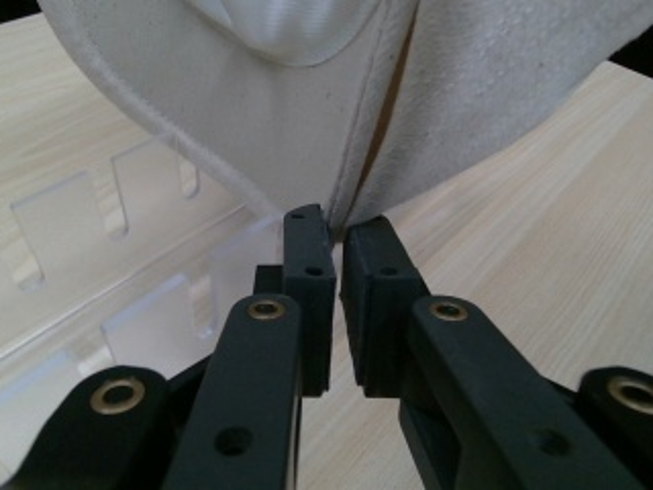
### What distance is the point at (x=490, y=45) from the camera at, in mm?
87

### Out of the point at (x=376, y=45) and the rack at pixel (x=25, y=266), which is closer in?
point at (x=376, y=45)

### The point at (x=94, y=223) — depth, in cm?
17.9

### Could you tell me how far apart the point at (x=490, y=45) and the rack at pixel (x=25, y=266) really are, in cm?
18.6

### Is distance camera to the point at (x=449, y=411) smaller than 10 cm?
yes

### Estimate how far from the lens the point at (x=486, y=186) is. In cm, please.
27.9

